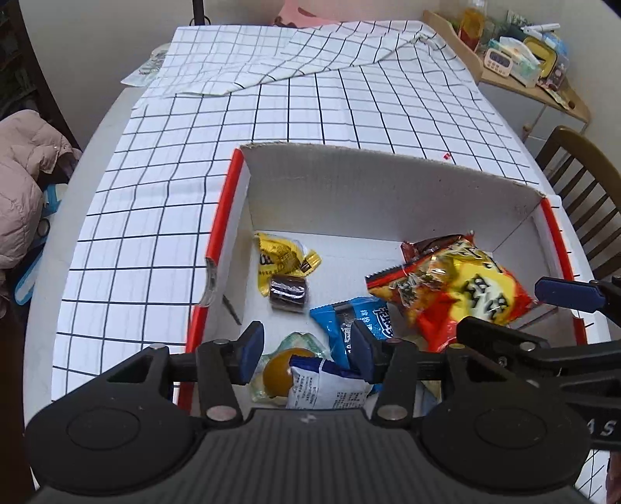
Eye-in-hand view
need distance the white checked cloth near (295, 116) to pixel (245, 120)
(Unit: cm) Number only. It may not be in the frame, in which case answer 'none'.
7.2
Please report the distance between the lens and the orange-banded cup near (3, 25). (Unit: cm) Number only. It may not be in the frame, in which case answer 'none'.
none
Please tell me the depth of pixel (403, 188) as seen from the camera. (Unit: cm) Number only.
22.8
